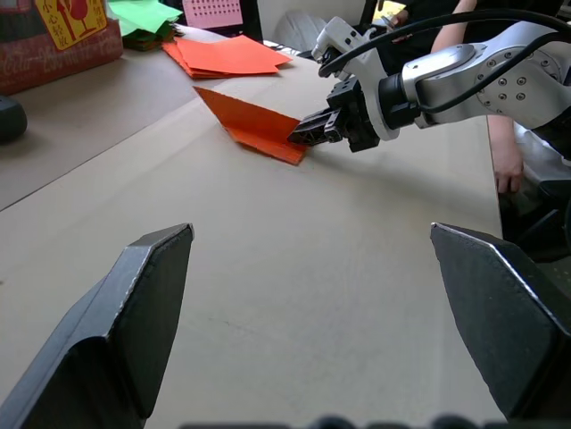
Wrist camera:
From the camera's viewpoint, is the paper at <254, 124> closer in than the spot at <251, 374>? Return a boolean.
=> False
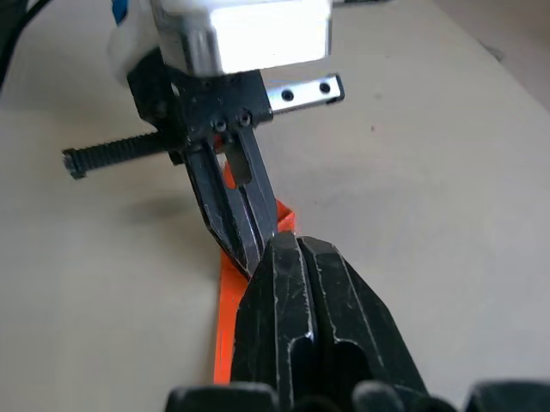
From the camera's viewpoint, is the spot at <211, 294> closer in than the spot at <346, 155>? Return a boolean.
=> True
